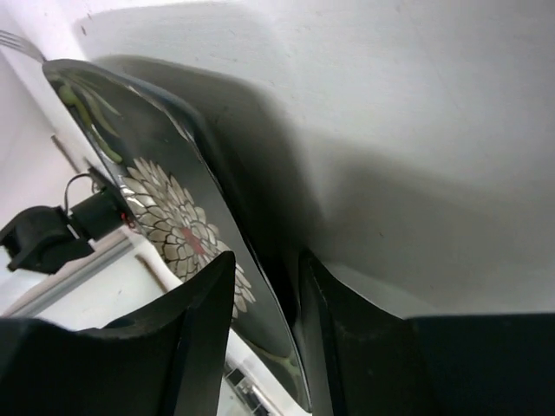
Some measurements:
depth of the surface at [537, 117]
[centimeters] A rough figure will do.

6 centimeters

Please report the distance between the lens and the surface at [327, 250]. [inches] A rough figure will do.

5 inches

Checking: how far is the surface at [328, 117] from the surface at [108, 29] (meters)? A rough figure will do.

0.14 meters

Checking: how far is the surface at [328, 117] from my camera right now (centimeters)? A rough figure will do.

9 centimeters

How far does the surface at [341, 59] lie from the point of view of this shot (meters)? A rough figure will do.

0.08 meters

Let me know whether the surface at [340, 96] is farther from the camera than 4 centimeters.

Yes

